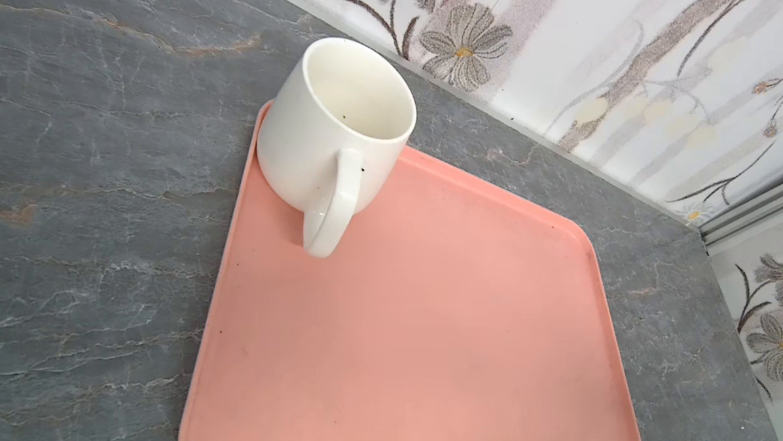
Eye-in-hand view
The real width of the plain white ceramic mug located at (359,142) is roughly 8 cm.
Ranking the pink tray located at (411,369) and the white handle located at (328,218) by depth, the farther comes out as the pink tray.
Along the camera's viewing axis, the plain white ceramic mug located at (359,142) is 26 cm out.
